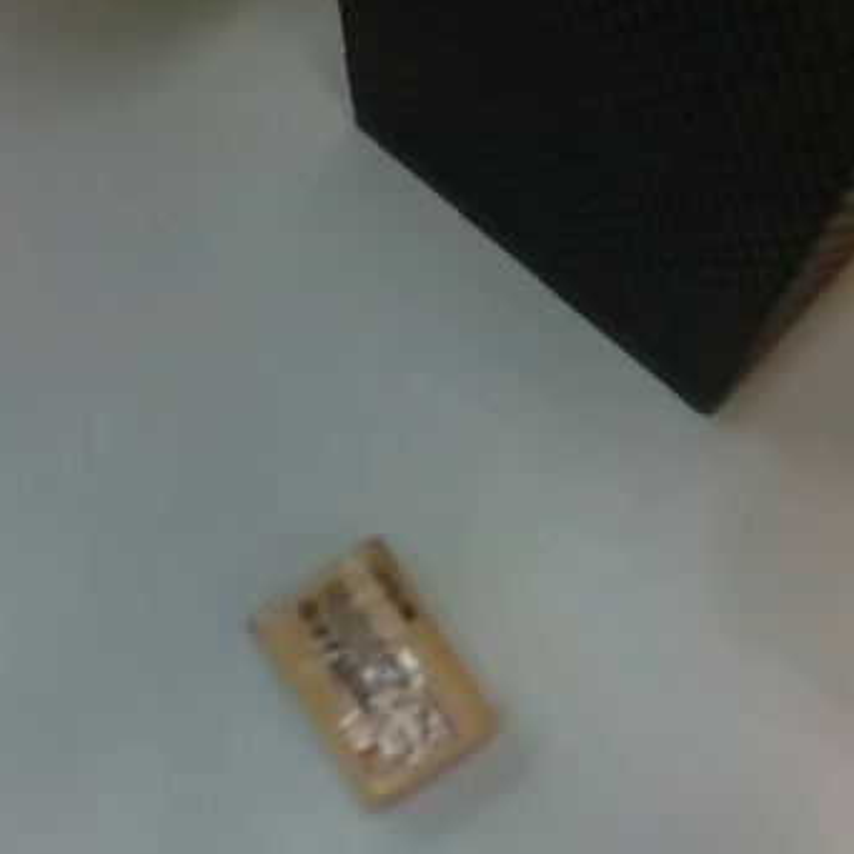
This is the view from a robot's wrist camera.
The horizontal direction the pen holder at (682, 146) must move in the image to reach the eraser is left.
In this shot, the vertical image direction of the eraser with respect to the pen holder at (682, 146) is down.
